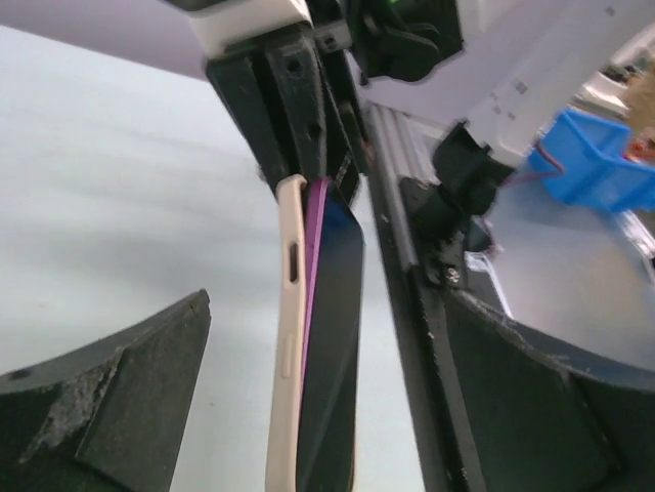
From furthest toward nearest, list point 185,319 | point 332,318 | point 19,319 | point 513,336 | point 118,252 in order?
point 118,252, point 19,319, point 332,318, point 185,319, point 513,336

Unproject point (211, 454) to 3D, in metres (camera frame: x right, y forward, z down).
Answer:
(-0.088, 0.292, 0.151)

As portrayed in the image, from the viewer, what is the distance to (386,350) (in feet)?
1.339

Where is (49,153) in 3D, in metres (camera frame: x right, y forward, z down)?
(-0.299, 0.420, -0.102)

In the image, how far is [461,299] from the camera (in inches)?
5.10

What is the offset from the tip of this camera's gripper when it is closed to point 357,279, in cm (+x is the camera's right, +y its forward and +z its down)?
(1.7, 7.1, -0.1)

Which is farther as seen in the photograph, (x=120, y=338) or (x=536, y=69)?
(x=536, y=69)

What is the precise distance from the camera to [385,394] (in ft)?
1.231

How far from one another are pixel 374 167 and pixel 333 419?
0.509 metres

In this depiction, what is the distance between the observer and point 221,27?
196 mm

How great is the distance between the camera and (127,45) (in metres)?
0.613

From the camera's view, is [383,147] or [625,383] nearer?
[625,383]

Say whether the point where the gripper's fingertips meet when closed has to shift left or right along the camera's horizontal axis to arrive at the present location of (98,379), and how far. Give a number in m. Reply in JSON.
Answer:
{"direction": "left", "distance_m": 0.045}

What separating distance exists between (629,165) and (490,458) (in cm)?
78.0

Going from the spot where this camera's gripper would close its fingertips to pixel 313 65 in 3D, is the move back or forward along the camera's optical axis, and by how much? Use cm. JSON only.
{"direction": "forward", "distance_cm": 4.3}

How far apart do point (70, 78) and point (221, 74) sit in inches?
17.15

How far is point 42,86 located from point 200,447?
1.529ft

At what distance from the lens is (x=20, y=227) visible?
35.6 cm

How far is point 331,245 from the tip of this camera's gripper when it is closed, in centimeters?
5.2

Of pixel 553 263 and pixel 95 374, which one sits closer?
pixel 95 374

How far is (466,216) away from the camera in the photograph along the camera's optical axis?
19.19 inches

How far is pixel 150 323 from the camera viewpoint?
0.108m

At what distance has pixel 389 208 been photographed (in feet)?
1.858

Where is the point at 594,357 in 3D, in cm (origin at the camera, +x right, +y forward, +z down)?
(5.6, 8.4, 2.3)

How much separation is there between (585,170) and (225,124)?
0.612m

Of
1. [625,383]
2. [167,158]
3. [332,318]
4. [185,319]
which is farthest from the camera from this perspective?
[167,158]
